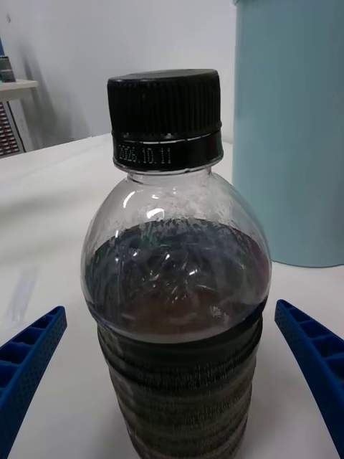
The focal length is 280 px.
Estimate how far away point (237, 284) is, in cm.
8.4
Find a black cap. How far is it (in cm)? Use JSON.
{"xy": [185, 118], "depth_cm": 6.7}
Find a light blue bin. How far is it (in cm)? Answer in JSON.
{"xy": [289, 115], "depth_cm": 20.7}
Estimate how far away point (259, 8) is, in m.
0.192
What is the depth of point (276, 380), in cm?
18.4
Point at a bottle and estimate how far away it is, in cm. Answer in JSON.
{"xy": [177, 284], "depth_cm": 7.9}
